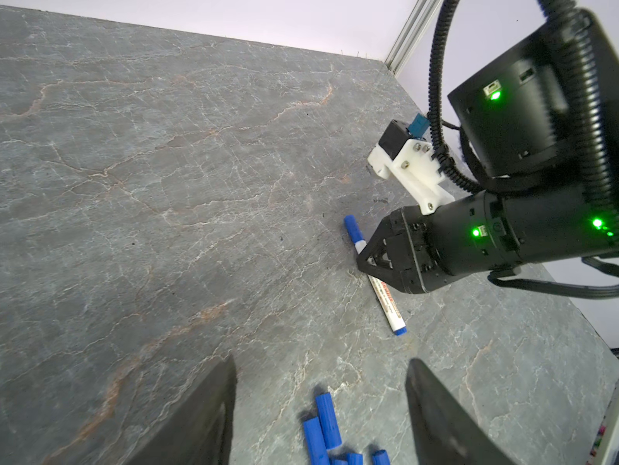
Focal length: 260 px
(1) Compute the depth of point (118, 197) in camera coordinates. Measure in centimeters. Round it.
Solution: around 25 centimeters
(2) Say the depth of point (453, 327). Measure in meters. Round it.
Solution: around 0.31 meters
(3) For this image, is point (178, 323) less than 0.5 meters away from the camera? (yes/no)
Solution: yes
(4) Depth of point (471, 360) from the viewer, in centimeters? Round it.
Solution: around 30 centimeters
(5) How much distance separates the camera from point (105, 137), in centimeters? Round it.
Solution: around 27 centimeters
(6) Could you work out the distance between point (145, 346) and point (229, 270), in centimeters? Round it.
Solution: around 8 centimeters
